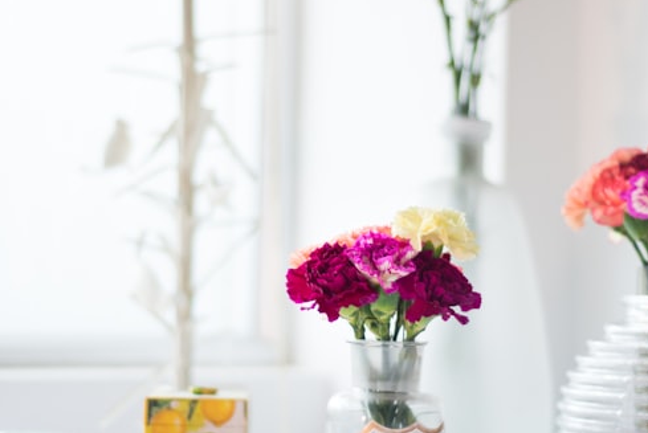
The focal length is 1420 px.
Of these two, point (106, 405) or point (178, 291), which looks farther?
point (106, 405)

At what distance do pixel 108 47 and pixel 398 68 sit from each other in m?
0.44

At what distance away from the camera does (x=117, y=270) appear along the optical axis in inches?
83.4

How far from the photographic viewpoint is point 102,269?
2.11 m

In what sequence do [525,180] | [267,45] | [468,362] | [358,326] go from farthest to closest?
[267,45] > [525,180] > [468,362] > [358,326]

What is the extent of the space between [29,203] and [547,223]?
2.43 feet

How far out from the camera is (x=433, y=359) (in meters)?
1.49

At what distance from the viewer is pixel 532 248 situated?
1.88m

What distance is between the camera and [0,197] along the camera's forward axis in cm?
203

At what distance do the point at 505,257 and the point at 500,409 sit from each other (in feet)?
0.53

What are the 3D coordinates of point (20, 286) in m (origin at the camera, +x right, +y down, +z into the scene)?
(-0.44, 0.10, 2.05)

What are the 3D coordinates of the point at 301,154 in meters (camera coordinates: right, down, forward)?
(-0.04, -0.10, 2.27)

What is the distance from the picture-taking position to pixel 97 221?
2101 mm

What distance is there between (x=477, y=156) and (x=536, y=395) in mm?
261

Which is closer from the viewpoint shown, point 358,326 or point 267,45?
point 358,326

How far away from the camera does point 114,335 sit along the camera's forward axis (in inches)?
82.9

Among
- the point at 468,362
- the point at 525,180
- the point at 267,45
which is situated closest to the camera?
the point at 468,362

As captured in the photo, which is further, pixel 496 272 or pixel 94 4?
pixel 94 4

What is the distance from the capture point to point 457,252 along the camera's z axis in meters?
1.10

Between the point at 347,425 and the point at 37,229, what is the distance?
1071mm

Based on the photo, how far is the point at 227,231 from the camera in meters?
2.22

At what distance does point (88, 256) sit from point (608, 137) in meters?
0.78

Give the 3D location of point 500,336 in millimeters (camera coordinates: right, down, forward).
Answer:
(186, 127, 1501)
